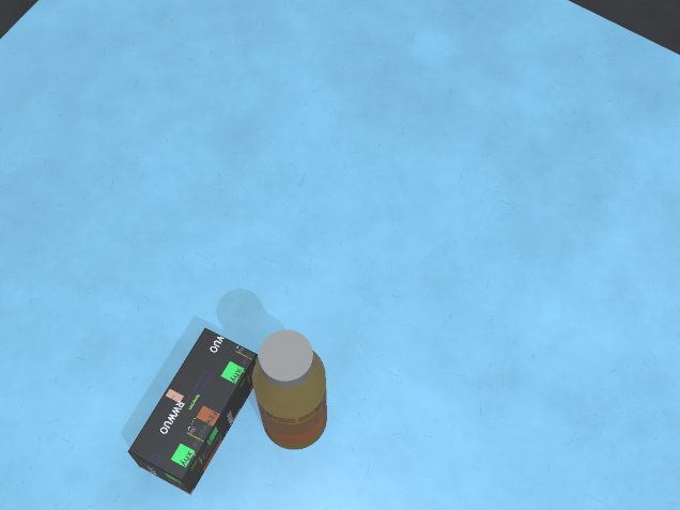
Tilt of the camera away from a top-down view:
25 deg
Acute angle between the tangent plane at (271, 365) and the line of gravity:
90 deg
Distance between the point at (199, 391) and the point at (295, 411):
0.083 meters
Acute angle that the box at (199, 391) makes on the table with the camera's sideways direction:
62 deg
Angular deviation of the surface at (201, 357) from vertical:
90 deg
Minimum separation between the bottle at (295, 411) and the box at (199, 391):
0.013 meters
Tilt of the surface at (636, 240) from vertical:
90 deg
